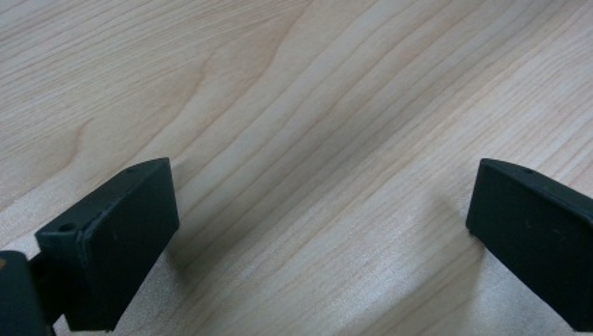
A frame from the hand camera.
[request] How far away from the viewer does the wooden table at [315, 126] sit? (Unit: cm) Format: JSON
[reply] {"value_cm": 9.3}
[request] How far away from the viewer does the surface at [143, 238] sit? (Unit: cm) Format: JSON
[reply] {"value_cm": 6.4}
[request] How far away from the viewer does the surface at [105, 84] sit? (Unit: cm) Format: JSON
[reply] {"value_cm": 9.8}
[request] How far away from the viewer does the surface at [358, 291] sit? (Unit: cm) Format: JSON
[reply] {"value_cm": 7.4}
